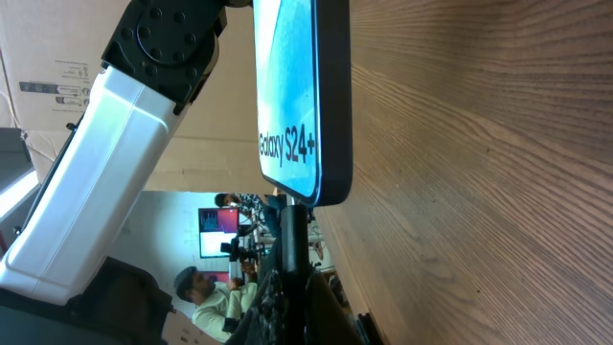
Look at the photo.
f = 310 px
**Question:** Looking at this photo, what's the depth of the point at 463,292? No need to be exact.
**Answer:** 31 centimetres

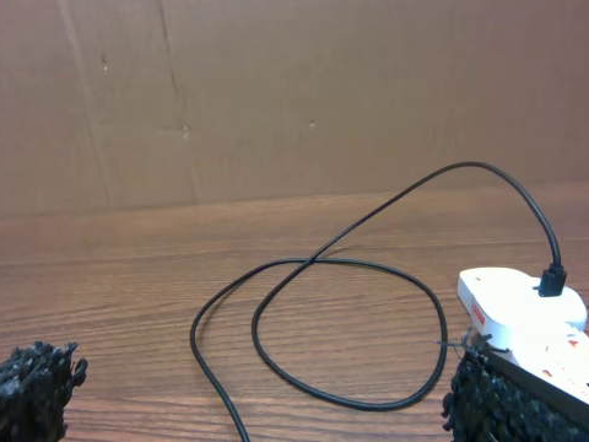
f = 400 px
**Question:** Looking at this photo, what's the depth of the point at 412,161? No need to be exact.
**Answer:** 61 centimetres

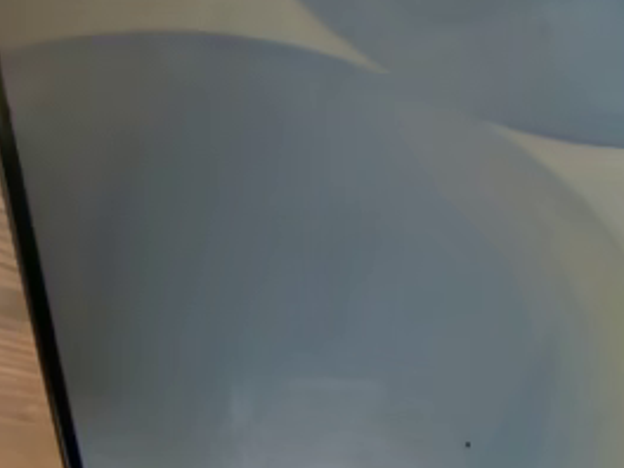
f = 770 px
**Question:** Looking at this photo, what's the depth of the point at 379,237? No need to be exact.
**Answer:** 7 centimetres

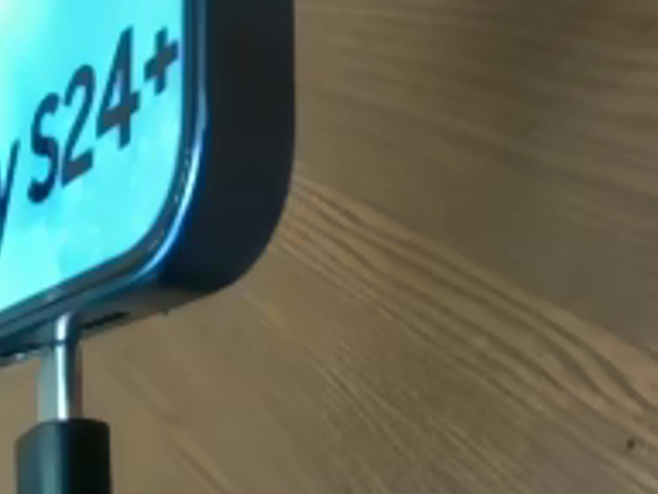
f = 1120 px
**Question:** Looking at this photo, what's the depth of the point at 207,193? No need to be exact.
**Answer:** 7 centimetres

